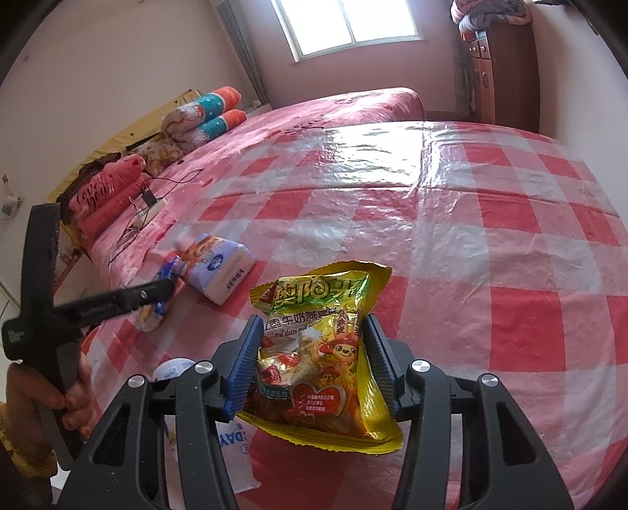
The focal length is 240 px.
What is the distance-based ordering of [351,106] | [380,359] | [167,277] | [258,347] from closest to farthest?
[380,359], [258,347], [167,277], [351,106]

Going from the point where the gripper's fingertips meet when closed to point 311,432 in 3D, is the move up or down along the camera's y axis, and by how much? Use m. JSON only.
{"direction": "down", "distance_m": 0.030}

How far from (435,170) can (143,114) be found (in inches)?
99.65

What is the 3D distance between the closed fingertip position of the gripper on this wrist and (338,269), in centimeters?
3.3

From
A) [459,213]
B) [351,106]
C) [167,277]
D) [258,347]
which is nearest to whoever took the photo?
[258,347]

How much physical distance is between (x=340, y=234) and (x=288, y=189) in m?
0.114

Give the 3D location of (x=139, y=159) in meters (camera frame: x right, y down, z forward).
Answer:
(-1.206, -0.686, 1.213)

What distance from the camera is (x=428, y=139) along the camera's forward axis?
27.0 cm

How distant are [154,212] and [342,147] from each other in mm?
822

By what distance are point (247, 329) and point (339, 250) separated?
10.2 cm

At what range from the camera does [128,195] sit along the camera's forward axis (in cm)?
120.7

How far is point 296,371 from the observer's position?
8.9cm

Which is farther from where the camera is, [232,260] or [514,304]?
[232,260]

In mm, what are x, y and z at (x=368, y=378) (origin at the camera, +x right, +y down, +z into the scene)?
(21, 49, 90)

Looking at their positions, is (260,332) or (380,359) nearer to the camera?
(380,359)

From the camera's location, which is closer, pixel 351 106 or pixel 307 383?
pixel 307 383

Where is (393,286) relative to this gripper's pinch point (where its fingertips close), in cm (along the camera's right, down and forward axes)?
(4.8, -2.0, 1.8)

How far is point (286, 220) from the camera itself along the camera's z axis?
232 mm

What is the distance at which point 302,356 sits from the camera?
9.5 cm

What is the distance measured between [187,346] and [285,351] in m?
0.112

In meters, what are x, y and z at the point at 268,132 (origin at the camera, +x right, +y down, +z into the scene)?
(-0.222, -0.596, 1.002)

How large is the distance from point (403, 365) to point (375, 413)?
22 millimetres

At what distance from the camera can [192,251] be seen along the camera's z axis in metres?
0.205

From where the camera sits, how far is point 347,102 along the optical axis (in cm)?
105.3

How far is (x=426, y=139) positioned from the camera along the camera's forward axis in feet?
0.894

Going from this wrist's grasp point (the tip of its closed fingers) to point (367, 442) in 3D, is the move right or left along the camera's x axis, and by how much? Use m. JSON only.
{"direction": "right", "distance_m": 0.017}

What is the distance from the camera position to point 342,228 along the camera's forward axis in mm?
199
